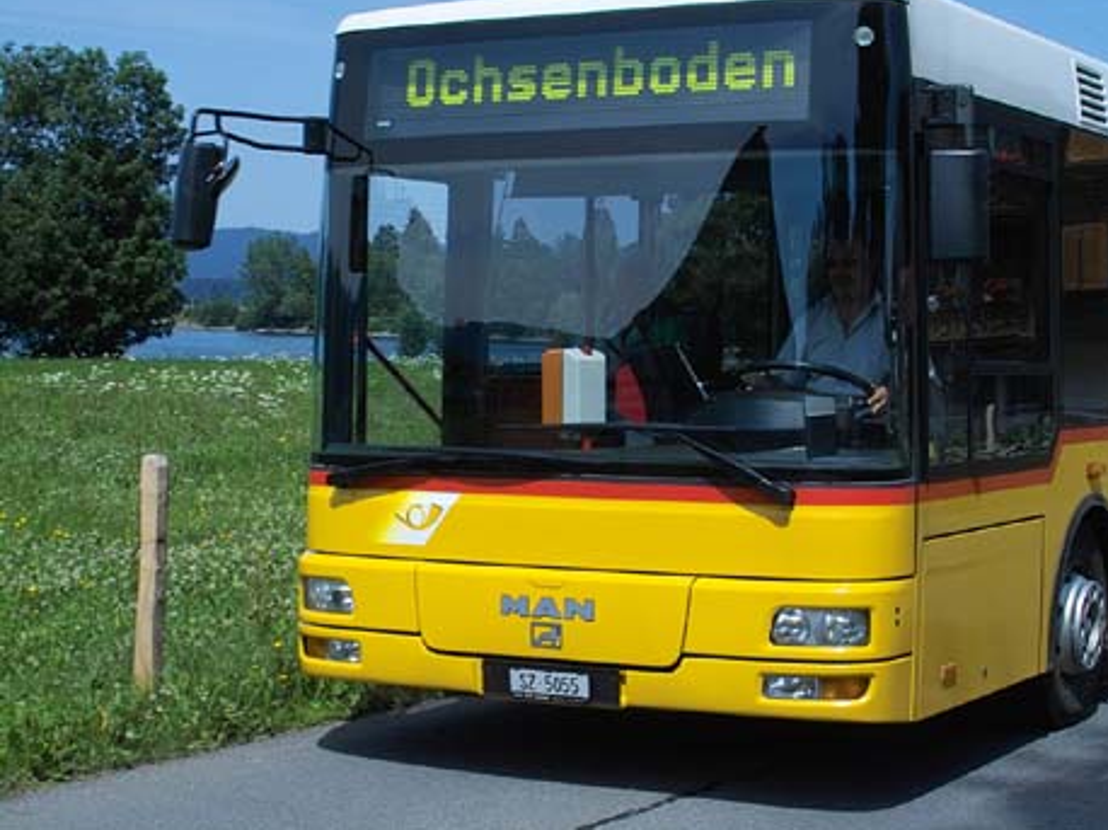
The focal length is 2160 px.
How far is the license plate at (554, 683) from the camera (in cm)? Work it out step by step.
Edges: (508, 682), (591, 689)
Actual size ~ 27.3 cm
Size in pixels = sqrt((591 - 508)**2 + (689 - 682)**2) = 83 px
Depth = focal length * actual size / size in pixels = 2160 * 27.3 / 83 = 710.5 cm
